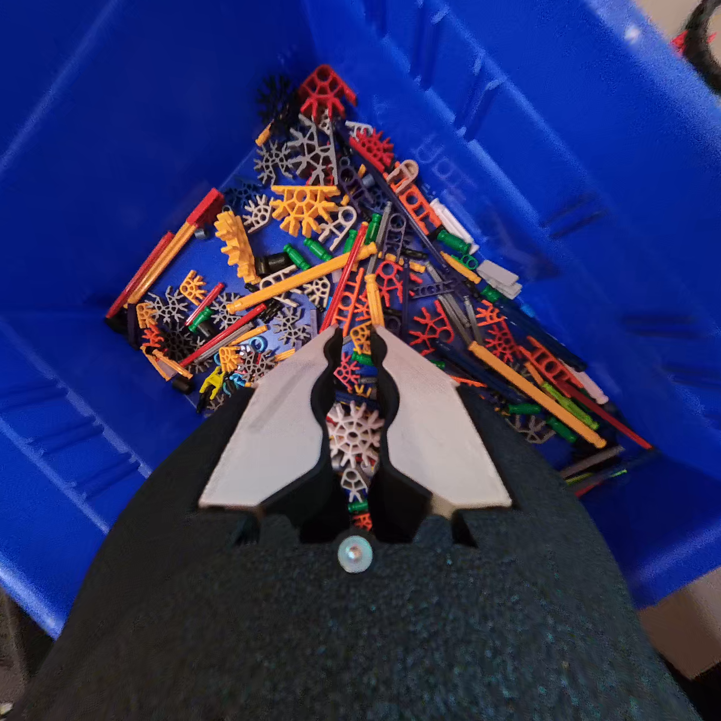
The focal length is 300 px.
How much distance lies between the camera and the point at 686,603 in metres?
0.178

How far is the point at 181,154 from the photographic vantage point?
0.138 m

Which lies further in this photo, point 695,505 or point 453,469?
point 695,505

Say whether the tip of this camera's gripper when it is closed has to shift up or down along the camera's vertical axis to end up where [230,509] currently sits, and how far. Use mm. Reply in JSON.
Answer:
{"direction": "down", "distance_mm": 46}

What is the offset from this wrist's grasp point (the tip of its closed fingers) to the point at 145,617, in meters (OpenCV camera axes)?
(-0.031, 0.053, -0.107)

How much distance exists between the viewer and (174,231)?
0.169m

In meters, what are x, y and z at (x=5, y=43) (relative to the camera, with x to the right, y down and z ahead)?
(-0.096, -0.085, 0.082)

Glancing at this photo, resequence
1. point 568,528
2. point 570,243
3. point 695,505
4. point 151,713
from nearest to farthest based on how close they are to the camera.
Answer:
point 151,713, point 568,528, point 570,243, point 695,505

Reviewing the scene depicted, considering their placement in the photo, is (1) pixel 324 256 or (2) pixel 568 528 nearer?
(2) pixel 568 528

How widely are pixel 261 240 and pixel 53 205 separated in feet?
0.271

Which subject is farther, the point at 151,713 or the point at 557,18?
the point at 557,18

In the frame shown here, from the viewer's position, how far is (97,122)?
0.353ft

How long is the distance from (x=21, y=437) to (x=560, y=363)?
237 mm

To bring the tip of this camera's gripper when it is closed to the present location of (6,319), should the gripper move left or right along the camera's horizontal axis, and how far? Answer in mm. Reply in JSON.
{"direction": "left", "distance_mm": 162}

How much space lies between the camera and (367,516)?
18.2cm

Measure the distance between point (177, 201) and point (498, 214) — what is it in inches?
6.10

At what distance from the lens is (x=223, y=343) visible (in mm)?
173

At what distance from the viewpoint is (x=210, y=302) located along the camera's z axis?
17.3 centimetres

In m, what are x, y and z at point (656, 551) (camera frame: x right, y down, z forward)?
(0.125, 0.081, 0.128)

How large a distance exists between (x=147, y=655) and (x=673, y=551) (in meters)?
0.183

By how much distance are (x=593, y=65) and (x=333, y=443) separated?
0.541ft

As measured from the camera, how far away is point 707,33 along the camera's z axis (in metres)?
0.136

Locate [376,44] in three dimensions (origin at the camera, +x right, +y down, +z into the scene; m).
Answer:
(0.006, -0.114, 0.110)

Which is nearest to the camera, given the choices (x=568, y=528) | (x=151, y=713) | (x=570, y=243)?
(x=151, y=713)

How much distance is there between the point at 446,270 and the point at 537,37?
9.1 centimetres

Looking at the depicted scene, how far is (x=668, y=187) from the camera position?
70mm

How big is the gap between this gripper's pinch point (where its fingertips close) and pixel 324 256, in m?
0.045
